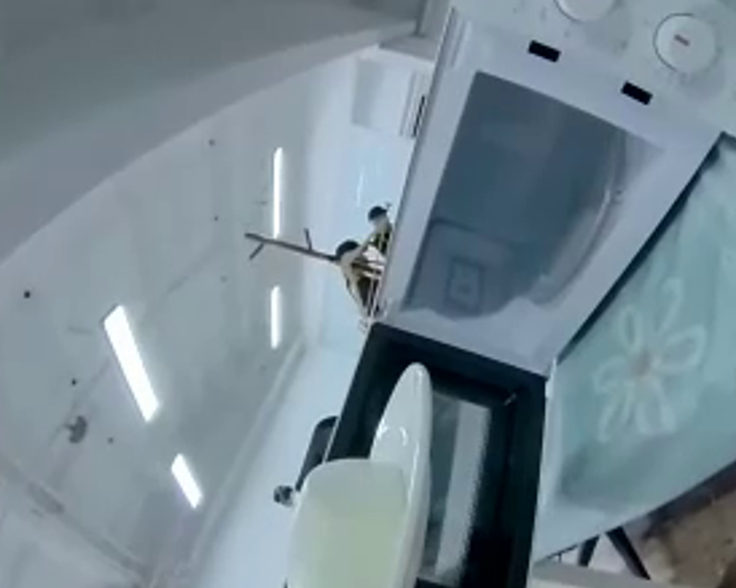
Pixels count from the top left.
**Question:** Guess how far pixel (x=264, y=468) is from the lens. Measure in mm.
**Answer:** 3939 mm.

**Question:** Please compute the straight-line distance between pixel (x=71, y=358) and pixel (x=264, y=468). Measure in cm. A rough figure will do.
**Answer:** 233 cm.

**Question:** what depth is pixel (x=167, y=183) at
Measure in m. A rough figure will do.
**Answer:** 2.84 m.

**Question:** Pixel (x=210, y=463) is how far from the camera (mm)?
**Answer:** 3841 mm.

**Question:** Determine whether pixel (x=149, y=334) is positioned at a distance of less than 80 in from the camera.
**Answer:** Nope.

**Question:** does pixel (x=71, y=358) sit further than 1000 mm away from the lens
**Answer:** Yep.

